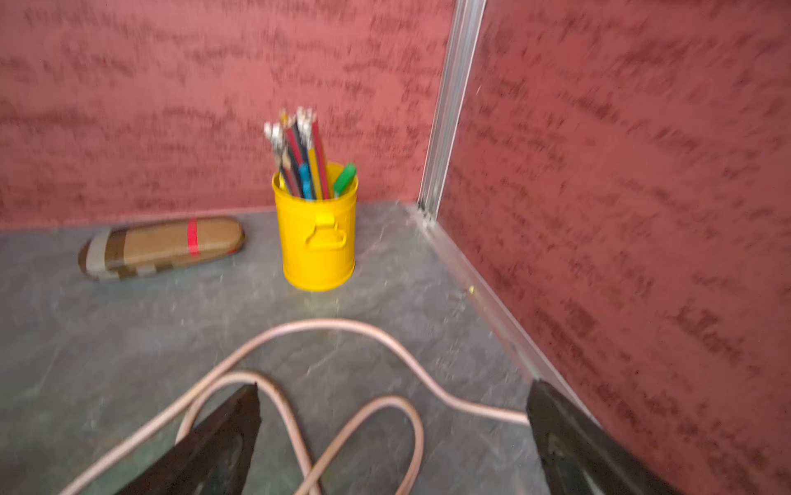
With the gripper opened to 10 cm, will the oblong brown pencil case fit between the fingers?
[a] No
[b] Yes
b
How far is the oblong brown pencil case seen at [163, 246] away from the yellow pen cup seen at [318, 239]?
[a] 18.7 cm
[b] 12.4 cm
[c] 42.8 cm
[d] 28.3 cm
a
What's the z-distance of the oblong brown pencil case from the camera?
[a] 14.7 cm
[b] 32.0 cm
b
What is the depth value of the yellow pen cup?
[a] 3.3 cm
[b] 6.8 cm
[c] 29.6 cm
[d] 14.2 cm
c
